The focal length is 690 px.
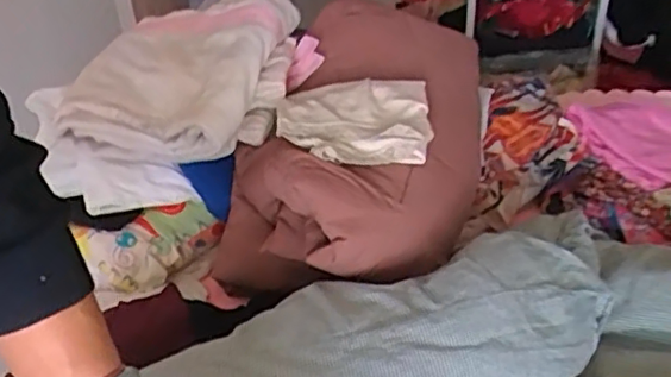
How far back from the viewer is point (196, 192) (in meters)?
0.854

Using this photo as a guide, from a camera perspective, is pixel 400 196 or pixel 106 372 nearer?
pixel 106 372

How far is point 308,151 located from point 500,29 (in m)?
1.280

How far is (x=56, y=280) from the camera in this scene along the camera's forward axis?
0.379 metres

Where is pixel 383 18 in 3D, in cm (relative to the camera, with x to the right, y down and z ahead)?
(6.4, -22.7, 93.2)

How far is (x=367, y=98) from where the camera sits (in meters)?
0.799

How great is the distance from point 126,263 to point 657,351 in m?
0.582

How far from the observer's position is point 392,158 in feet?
2.430

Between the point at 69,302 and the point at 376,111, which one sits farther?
the point at 376,111

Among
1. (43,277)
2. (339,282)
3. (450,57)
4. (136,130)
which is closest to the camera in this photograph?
(43,277)

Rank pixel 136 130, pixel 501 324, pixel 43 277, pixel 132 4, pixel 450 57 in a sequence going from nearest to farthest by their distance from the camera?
pixel 43 277, pixel 501 324, pixel 136 130, pixel 450 57, pixel 132 4

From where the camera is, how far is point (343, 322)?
2.018 feet

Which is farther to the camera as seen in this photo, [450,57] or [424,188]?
[450,57]

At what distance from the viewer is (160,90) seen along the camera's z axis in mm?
805

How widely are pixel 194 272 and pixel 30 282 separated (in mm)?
484

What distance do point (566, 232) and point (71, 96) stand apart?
0.589 m

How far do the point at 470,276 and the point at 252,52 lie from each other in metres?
0.368

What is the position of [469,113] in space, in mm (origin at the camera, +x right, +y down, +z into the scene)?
(172, -96, 897)

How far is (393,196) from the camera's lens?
0.713m

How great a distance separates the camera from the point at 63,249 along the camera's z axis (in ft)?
1.264

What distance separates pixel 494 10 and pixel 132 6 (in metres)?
0.944

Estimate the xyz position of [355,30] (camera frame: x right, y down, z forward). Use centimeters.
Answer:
(2.8, -22.5, 99.0)

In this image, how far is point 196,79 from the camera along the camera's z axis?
80.2 cm
